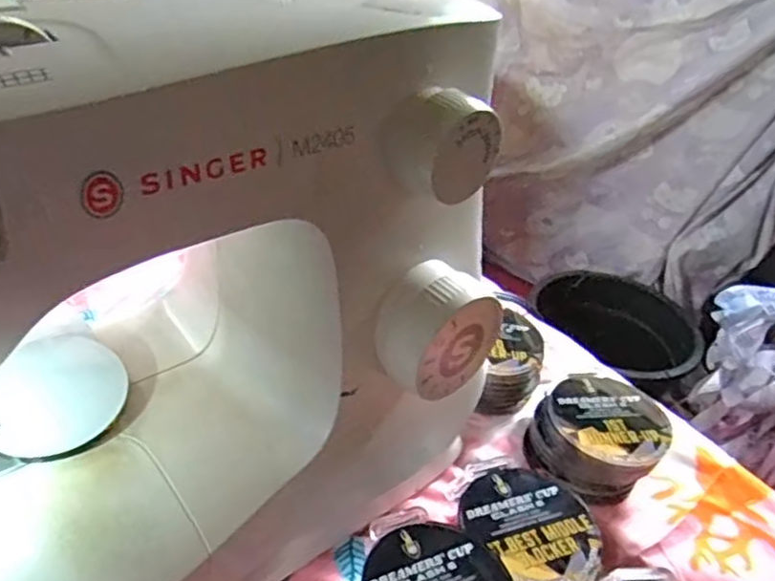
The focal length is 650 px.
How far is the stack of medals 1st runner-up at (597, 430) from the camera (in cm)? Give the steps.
Opposite edges: (541, 400), (653, 469)
Real size ≈ 8.7 cm
Size in the image = √((653 - 541)² + (469 - 400)²) = 132 px
Distance = focal length × real size / size in the image = 650 × 8.7 / 132 = 42.8 cm
